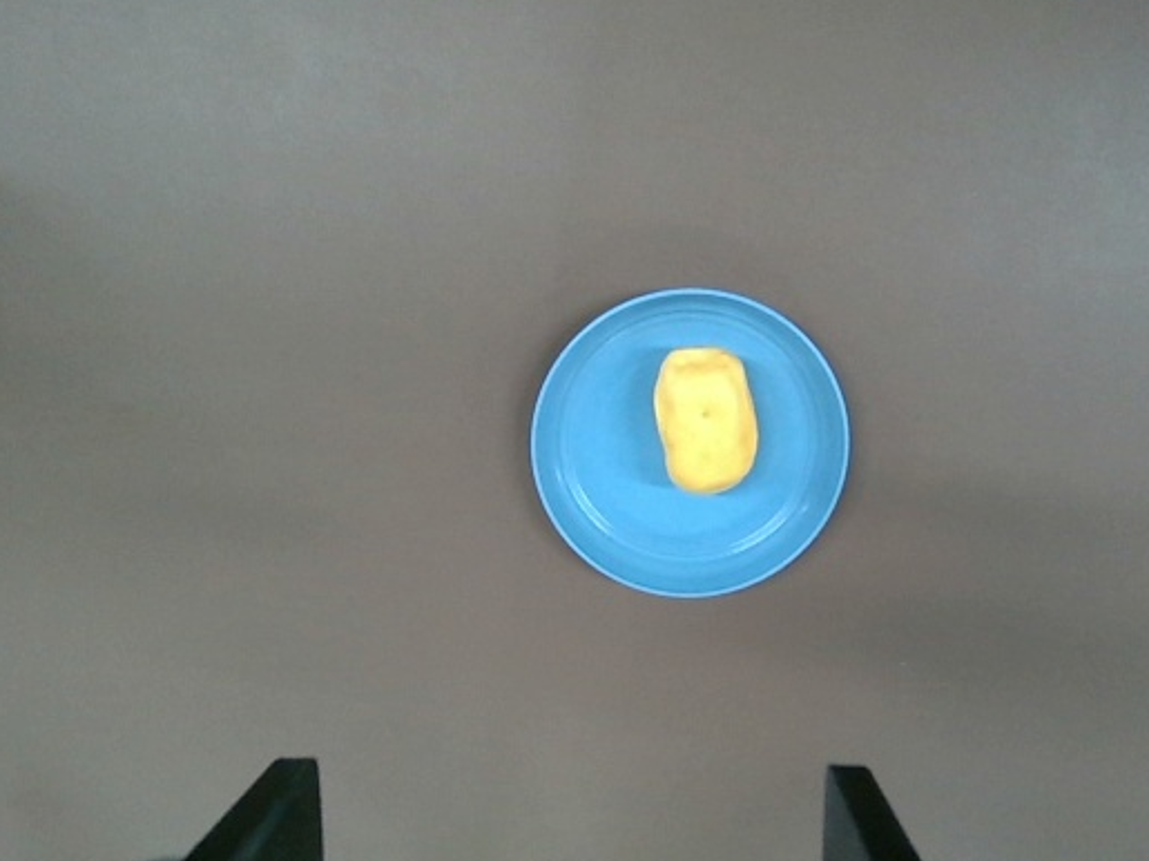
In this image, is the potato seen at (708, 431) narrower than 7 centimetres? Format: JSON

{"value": true}

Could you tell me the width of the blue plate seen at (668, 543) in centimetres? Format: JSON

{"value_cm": 19.8}

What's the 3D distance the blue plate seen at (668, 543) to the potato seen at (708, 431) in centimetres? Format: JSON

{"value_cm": 10.0}

